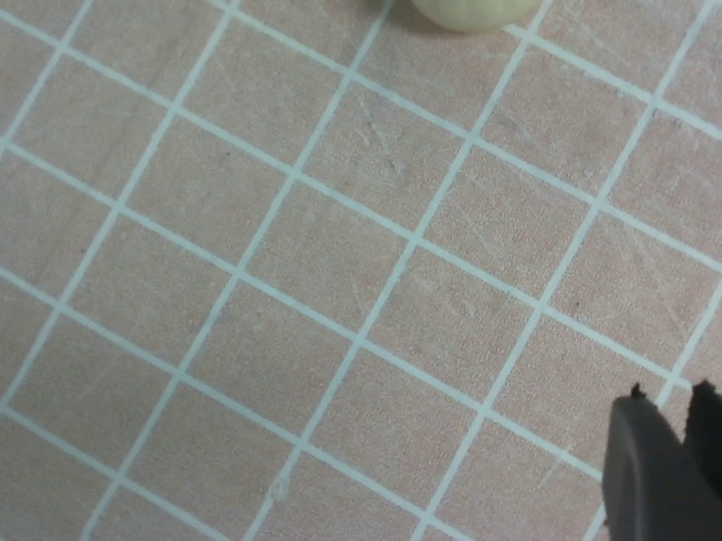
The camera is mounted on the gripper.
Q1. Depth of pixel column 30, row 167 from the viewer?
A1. 0.257 m

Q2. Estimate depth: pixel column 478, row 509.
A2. 0.226 m

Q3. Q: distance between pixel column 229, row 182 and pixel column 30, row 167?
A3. 0.073 m

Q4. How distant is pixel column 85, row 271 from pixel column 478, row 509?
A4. 0.161 m

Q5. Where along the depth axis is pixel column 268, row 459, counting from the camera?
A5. 0.235 m

